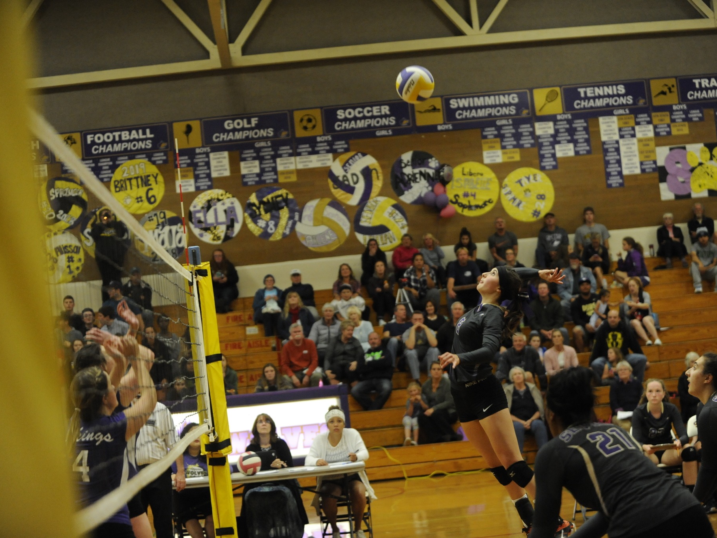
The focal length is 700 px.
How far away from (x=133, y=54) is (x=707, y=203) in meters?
14.0

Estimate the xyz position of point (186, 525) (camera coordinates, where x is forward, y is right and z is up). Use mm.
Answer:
(7259, -1781, -2659)

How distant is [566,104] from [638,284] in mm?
4980

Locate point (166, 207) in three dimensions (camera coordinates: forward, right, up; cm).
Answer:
(1622, -444, 142)

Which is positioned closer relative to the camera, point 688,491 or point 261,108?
point 688,491

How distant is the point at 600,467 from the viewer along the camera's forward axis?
3013 millimetres

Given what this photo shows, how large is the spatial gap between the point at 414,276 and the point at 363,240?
2256 millimetres

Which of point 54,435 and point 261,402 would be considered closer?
point 54,435

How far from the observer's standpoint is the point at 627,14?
16.7 meters

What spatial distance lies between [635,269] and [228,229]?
922cm

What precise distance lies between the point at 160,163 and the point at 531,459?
10.6 meters

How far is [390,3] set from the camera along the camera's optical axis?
54.3 feet

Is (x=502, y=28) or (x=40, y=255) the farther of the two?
(x=502, y=28)

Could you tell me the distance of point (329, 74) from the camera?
53.9ft

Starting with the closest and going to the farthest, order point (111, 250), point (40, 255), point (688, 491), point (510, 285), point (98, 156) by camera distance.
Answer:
point (40, 255)
point (688, 491)
point (111, 250)
point (510, 285)
point (98, 156)

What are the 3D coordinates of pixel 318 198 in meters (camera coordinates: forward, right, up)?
(16.35, -0.94, 1.66)

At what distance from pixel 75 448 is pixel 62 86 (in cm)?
1553

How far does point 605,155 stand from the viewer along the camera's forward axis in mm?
16680

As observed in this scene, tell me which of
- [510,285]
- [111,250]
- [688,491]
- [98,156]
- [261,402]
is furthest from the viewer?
[98,156]

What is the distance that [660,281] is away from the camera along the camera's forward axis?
15.7 m

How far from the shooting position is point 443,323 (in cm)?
1304

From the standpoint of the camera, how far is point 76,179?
8.58 feet

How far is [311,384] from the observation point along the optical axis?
1204 cm
